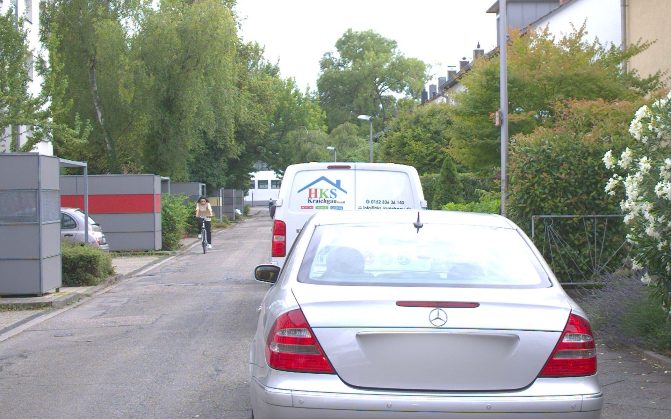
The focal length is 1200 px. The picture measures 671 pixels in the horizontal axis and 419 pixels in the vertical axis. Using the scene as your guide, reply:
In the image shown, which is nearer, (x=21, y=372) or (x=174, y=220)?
(x=21, y=372)

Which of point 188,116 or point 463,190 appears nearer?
point 463,190

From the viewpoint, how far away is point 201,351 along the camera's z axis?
1194 cm

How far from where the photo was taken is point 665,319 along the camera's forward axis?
10859 mm

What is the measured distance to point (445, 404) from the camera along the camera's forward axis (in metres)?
5.36

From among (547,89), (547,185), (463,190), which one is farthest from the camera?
(463,190)

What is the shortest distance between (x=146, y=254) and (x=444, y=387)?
2956 centimetres

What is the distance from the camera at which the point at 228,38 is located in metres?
50.2

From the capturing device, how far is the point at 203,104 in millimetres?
48631

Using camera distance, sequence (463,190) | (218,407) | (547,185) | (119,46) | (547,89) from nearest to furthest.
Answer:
(218,407) < (547,185) < (547,89) < (463,190) < (119,46)

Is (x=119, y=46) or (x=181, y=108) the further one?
(x=181, y=108)

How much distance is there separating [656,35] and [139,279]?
441 inches

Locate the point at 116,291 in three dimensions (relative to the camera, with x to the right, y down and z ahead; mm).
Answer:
(-3827, 1514, 21125)

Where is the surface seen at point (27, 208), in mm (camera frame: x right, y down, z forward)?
(-4833, 50, 18922)

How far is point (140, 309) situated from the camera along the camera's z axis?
17237 mm

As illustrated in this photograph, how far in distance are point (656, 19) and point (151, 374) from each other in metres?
15.5

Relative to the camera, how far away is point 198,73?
49239mm

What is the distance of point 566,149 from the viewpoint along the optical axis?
15.2 metres

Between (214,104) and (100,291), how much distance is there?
29.8 metres

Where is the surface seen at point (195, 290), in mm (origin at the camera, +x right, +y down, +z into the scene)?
(-2318, 1429, 20201)

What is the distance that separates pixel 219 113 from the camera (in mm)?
50016

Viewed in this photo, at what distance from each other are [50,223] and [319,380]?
14219 millimetres

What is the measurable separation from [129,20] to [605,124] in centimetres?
3556
